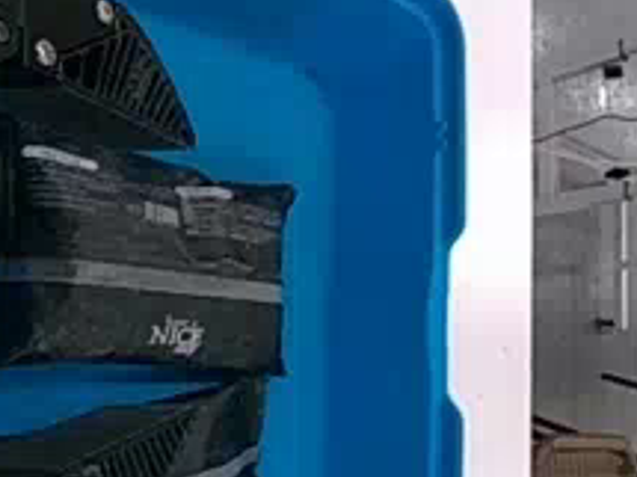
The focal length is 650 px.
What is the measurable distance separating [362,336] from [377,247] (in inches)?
1.79

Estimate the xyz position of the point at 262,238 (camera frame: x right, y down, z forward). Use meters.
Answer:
(-0.023, 0.000, 0.285)

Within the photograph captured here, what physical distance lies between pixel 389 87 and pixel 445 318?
0.399ft

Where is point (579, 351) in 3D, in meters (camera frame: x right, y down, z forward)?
(0.844, 0.364, 1.974)

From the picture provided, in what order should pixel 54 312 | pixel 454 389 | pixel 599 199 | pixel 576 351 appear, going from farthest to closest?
pixel 576 351
pixel 599 199
pixel 454 389
pixel 54 312

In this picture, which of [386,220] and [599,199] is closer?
[386,220]

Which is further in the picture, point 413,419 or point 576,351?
point 576,351

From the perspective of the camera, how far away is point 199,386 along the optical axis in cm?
29.3

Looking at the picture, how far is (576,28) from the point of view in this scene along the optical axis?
7.068 feet

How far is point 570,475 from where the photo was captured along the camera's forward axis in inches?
43.21

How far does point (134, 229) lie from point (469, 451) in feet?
0.922

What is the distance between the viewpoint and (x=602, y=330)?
208.5cm

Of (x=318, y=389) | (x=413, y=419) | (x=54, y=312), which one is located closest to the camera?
(x=54, y=312)

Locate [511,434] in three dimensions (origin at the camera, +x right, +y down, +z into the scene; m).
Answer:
(0.140, 0.142, 0.447)

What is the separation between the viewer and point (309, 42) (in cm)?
33.1

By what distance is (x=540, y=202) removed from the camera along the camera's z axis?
1.196m

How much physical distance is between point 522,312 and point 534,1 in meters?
1.808

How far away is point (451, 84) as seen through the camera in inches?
12.41

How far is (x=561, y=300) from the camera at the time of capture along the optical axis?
1.940m

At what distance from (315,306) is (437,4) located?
0.533 feet

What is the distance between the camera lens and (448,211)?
30.8cm

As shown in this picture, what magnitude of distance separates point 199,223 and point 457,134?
0.131 meters

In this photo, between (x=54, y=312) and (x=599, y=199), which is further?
(x=599, y=199)
